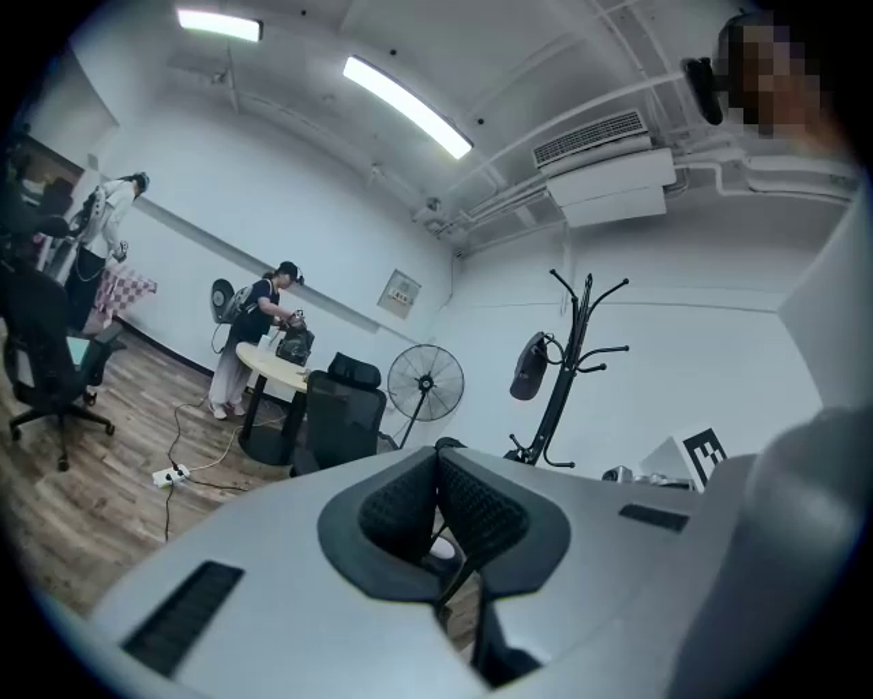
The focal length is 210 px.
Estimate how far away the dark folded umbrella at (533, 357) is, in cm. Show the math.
Real size ≈ 33.6 cm
Opposite edges: (521, 401), (541, 332)
Apparent size = √((541 - 521)² + (401 - 332)²) = 72 px
Distance = focal length × real size / apparent size = 210 × 33.6 / 72 = 98.0 cm
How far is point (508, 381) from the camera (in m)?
1.988
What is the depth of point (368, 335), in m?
2.865
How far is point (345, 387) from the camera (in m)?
1.236
